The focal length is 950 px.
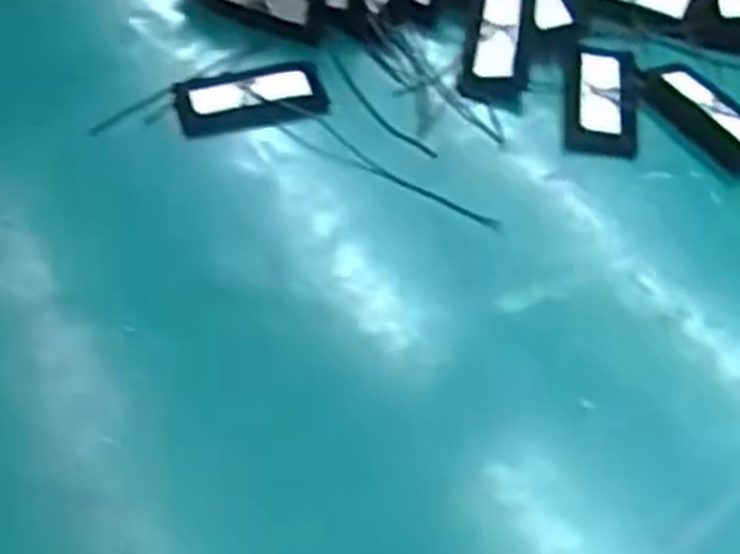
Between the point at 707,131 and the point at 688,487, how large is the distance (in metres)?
0.189

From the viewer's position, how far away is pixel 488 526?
1.083ft

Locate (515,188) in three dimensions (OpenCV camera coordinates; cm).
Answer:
(6.3, -4.1, 43.5)

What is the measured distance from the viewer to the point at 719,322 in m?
0.398

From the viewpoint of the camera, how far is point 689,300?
401mm

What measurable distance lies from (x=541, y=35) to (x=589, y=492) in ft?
0.821

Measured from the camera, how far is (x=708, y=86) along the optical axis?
0.489 meters

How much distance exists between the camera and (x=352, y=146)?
446 millimetres

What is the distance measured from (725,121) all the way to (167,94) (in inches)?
10.39

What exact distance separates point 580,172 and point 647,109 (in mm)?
58

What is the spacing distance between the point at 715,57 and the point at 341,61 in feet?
0.626

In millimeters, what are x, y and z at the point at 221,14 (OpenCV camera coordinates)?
(-82, -146, 514)

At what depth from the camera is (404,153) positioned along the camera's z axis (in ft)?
1.460

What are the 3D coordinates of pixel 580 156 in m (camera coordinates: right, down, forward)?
(0.096, -0.057, 0.456)

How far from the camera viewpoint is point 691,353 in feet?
1.254

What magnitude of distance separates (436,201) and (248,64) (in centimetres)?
12.4

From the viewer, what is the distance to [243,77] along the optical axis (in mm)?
465

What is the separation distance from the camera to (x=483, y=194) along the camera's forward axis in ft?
1.413
